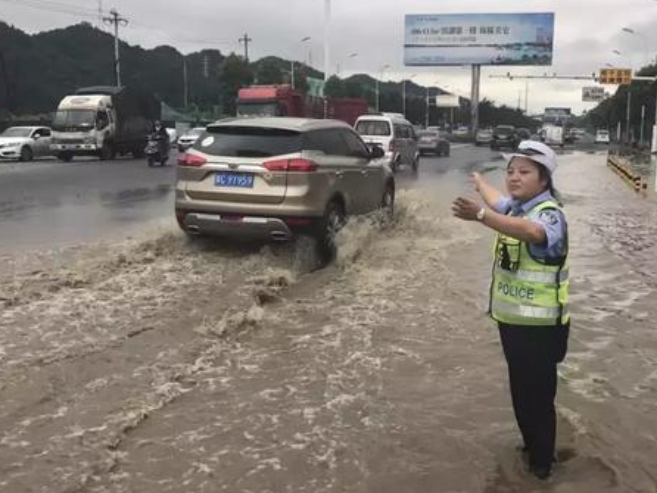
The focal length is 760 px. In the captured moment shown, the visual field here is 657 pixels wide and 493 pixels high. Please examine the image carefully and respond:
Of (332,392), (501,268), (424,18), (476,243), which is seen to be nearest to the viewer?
(501,268)

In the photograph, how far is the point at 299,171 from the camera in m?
8.14

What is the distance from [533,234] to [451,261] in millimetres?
6181

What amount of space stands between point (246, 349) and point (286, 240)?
9.42 ft

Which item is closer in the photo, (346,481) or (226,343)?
(346,481)

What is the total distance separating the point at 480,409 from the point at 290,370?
1339 mm

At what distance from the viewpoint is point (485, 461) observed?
3897 millimetres

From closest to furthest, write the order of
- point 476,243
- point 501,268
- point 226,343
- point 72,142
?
point 501,268 → point 226,343 → point 476,243 → point 72,142

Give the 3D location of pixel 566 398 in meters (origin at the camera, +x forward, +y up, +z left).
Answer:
(4.74, -0.96, -1.50)

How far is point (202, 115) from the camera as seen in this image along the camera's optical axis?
76.7m

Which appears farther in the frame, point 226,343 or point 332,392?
point 226,343

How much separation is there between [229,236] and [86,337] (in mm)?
2876

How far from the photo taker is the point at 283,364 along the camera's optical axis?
17.4ft

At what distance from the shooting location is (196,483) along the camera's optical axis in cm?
364

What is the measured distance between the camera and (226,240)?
8.98 metres

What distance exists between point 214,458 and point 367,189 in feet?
21.9

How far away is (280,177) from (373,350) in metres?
3.00

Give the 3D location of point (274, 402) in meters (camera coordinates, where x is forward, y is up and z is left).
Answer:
(4.62, -0.94, 0.32)

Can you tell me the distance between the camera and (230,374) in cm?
509

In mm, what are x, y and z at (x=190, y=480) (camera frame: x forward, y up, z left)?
(3670, -1107, 648)

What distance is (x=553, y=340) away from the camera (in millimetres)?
3467

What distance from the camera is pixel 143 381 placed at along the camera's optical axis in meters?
4.88

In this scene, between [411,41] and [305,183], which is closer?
[305,183]
